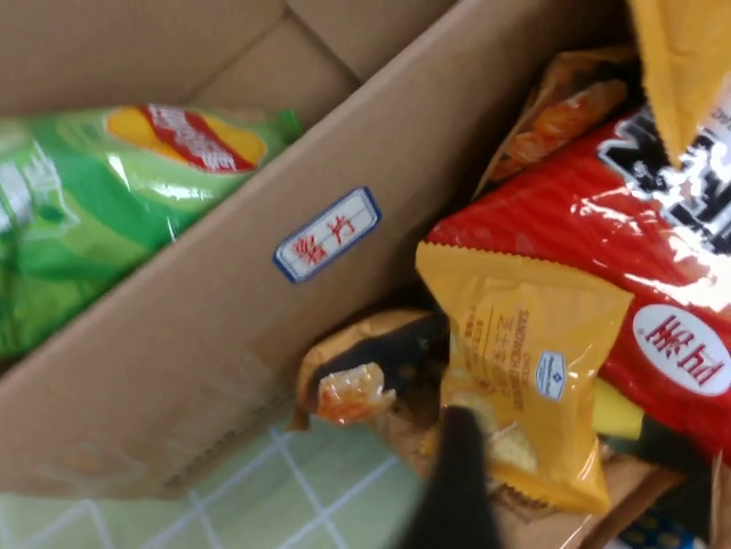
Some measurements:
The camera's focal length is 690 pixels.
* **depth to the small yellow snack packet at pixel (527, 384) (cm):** 20.9
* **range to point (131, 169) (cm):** 24.3
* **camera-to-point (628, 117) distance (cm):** 21.0
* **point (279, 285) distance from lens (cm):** 22.8
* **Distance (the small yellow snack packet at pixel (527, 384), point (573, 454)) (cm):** 2.6
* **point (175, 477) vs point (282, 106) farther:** point (282, 106)
